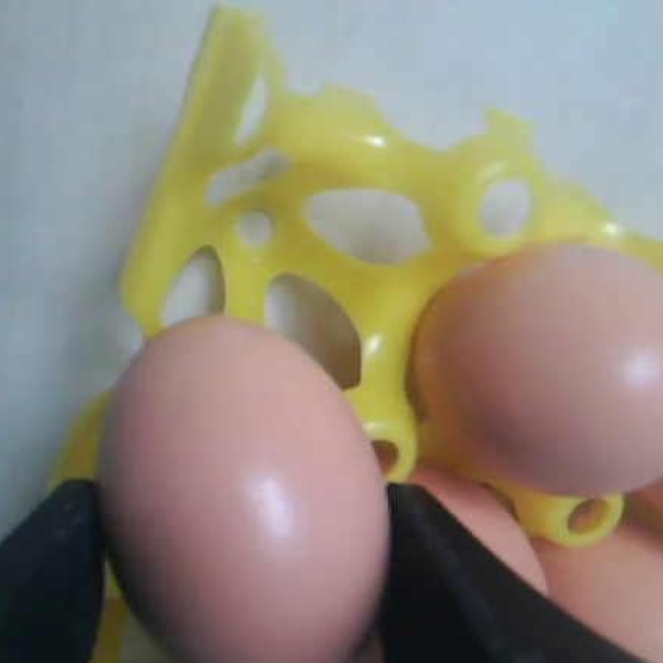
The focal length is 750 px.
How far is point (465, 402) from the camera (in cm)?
12.6
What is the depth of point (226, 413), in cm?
10.0
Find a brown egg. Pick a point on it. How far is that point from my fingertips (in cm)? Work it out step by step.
Where the fingertips would meet: at (246, 535), depth ≈ 12.0 cm
Brown egg: at (243, 497), depth ≈ 9.5 cm
Ahead = object depth − fingertip depth = 9.5 − 12.0 = -2.5 cm
Right of the fingertips ≈ 0.0 cm
Down from the fingertips ≈ -1.1 cm
Distance = √(ahead² + right² + down²) = √((-2.5)² + 0.0² + (-1.1)²) = 2.7 cm
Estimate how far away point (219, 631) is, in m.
0.10
